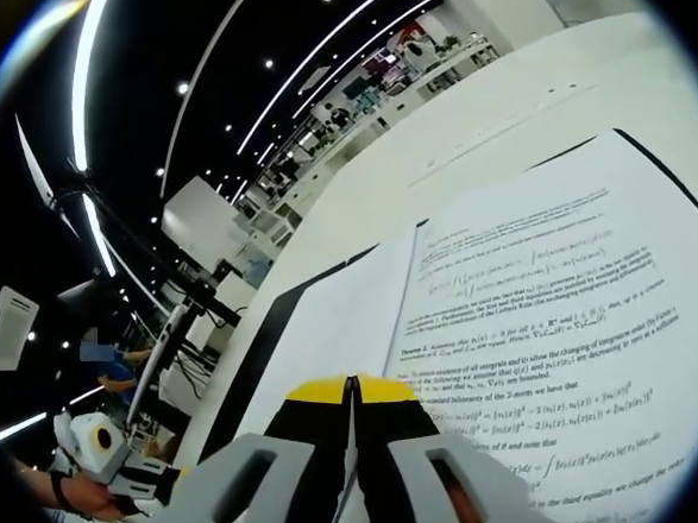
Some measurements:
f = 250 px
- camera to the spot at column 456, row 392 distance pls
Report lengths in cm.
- Looks like 9.1 cm.
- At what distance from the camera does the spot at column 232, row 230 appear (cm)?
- 415.7 cm from the camera.
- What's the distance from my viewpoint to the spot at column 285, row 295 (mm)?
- Looks like 397 mm.
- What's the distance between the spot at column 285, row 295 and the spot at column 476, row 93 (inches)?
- I'd say 22.2 in.
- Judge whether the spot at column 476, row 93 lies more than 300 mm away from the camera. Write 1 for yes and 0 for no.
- 1
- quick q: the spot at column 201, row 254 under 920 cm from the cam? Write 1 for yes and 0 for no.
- 1
